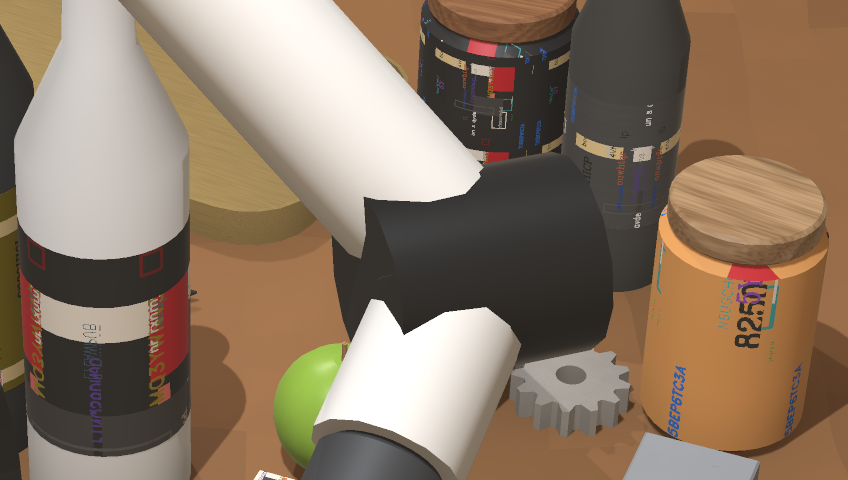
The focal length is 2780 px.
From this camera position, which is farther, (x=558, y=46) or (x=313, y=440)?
(x=558, y=46)

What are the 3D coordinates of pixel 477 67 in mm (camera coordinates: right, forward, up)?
(27, 1424, 88)

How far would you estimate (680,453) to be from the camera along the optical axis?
4.135 ft

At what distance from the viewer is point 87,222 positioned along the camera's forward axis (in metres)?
1.19

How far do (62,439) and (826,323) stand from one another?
0.41m

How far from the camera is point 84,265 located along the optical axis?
1.20 metres

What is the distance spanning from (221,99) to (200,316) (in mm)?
584

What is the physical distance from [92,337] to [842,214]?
0.48m

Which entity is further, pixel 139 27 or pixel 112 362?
pixel 139 27

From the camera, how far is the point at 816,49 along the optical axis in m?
1.67

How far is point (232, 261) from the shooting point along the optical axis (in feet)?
4.79

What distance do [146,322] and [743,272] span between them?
277 millimetres

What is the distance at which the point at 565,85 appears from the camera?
144.9 cm

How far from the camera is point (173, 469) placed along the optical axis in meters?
1.29

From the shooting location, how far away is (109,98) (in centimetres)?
117.2

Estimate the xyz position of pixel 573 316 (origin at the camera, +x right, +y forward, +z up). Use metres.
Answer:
(0.045, 0.843, -0.023)
